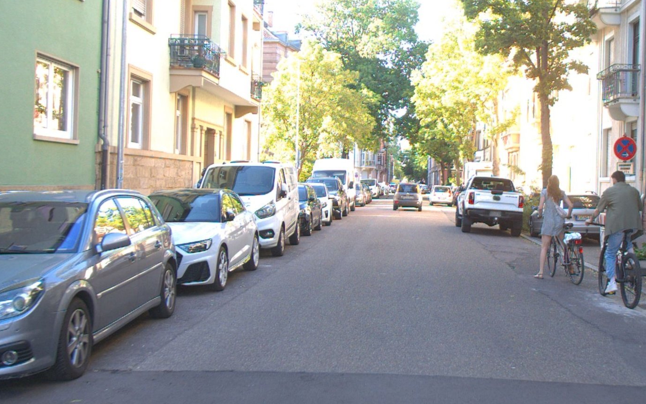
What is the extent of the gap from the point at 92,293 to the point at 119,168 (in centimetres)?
1276

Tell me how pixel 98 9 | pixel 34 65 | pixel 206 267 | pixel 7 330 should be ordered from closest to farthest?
1. pixel 7 330
2. pixel 206 267
3. pixel 34 65
4. pixel 98 9

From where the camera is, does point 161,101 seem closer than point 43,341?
No

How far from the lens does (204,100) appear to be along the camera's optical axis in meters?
26.4

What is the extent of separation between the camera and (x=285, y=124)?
56.5m

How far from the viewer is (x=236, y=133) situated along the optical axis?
31984 millimetres

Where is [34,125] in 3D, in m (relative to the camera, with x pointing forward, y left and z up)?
(14.80, 5.51, 1.40)

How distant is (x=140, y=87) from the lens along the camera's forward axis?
21.2 m

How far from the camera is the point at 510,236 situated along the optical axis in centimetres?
2316

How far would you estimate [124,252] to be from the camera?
723 centimetres

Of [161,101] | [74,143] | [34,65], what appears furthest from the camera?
[161,101]

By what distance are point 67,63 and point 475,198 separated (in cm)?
1304

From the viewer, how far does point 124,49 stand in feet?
60.8

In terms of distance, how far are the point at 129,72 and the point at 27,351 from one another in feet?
49.1

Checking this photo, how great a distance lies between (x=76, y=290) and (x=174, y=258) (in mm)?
2998

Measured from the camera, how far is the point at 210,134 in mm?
28186

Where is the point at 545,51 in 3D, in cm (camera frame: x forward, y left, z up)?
(2695, -811, 520)

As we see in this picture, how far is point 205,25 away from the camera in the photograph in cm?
2508

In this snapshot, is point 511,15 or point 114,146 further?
point 511,15

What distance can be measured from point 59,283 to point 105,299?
2.63 ft

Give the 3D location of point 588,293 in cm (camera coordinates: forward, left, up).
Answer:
(1138, -406, -133)

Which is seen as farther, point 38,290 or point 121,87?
point 121,87

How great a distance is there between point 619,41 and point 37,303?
26119 millimetres
